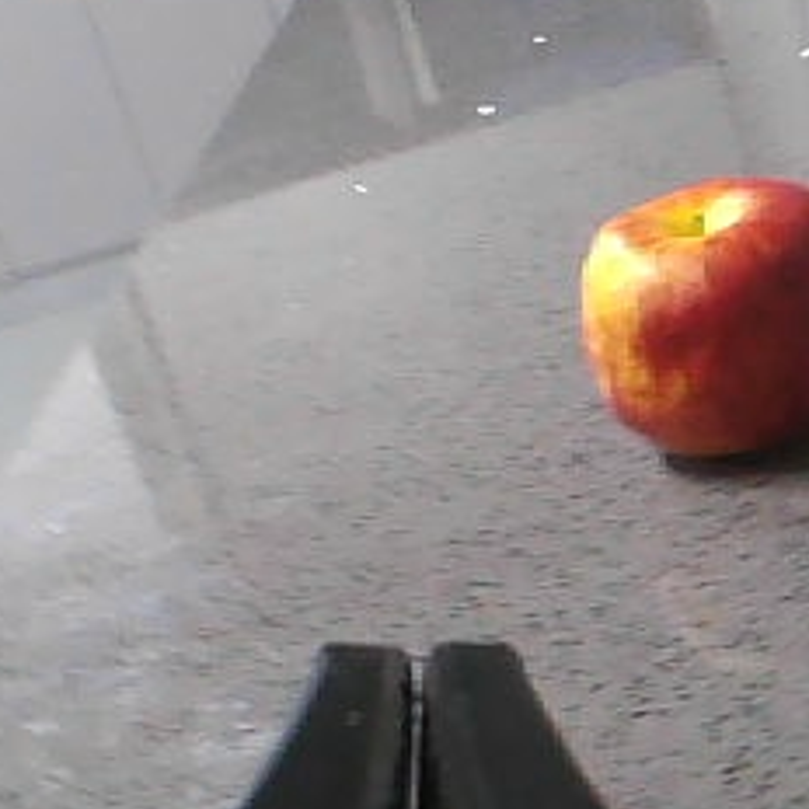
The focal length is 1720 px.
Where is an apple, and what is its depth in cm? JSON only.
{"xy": [727, 326], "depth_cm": 40.5}
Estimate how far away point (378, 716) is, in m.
0.108
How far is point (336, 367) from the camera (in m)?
0.600
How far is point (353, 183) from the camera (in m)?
0.844
